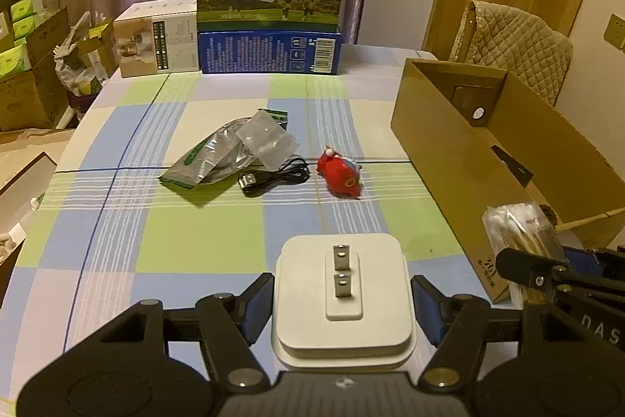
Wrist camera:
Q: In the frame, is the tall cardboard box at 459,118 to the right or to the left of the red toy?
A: right
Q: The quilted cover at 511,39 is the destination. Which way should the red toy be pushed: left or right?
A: right
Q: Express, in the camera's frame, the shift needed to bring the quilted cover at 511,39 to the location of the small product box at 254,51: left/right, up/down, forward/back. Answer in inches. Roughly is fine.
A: 25 to the left, then 6 down, then 7 back
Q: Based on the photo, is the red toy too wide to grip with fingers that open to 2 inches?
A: Yes.
